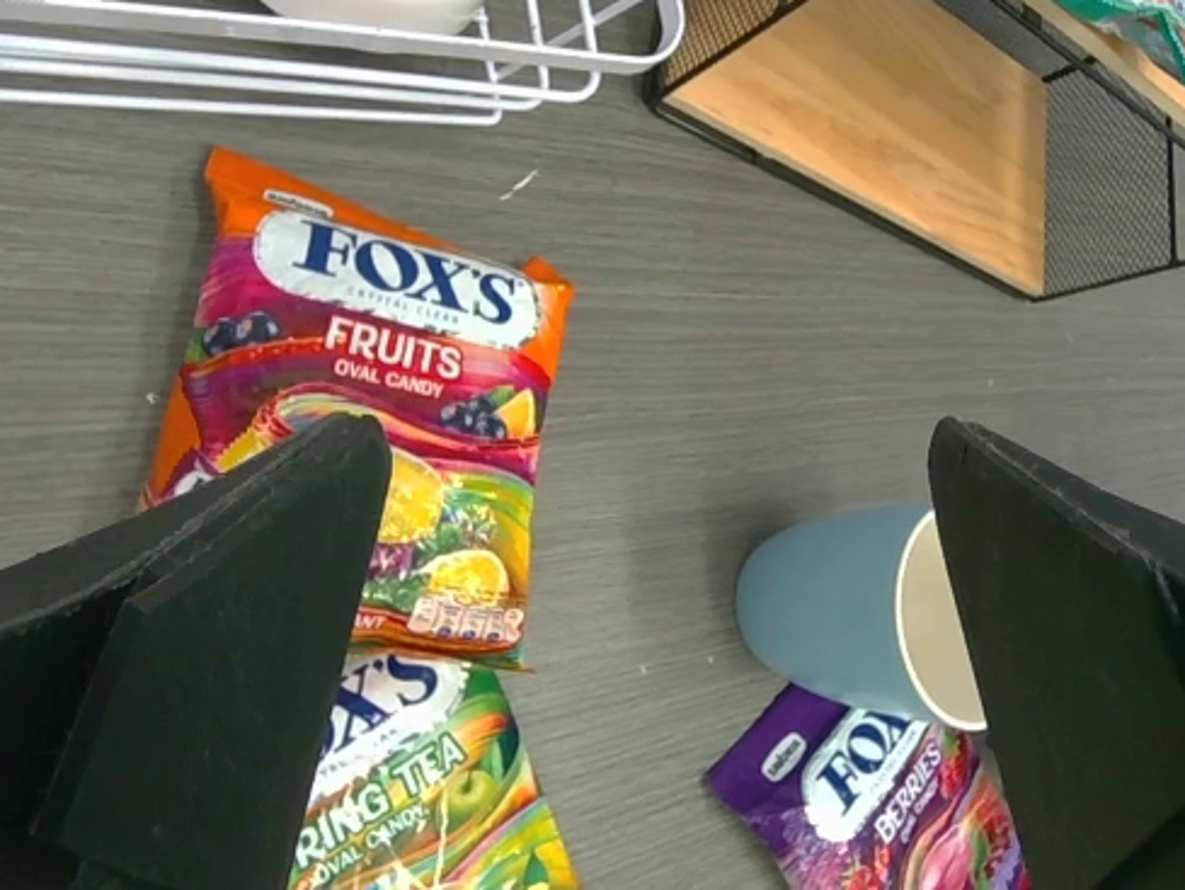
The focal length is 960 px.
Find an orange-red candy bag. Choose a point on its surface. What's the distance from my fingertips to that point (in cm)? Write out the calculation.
Where the fingertips would meet: pixel (654, 430), depth ≈ 14.9 cm
Orange-red candy bag: pixel (338, 309), depth ≈ 30.2 cm
Ahead = object depth − fingertip depth = 30.2 − 14.9 = 15.3 cm
Right of the fingertips ≈ -10.4 cm
Down from the fingertips ≈ -1.9 cm
Distance = √(ahead² + right² + down²) = √(15.3² + (-10.4)² + (-1.9)²) = 18.6 cm
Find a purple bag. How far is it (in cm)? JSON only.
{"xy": [859, 799], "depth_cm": 39.6}
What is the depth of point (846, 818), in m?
0.390
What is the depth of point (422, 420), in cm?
30.6
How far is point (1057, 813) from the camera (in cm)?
10.1
